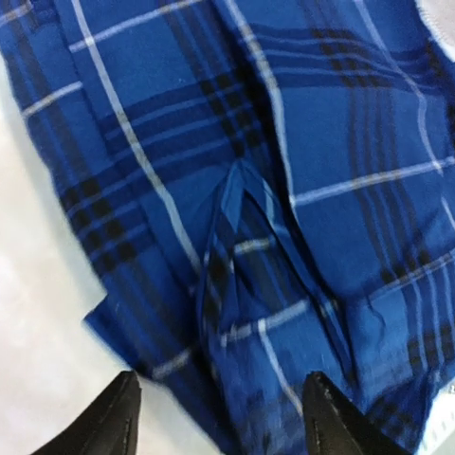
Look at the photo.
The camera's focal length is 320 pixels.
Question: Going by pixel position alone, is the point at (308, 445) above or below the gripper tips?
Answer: below

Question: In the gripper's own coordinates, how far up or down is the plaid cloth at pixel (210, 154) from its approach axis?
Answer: up: 0.06 metres

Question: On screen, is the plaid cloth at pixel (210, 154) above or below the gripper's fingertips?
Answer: above

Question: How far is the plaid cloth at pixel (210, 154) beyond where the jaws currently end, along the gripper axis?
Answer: 0.07 metres

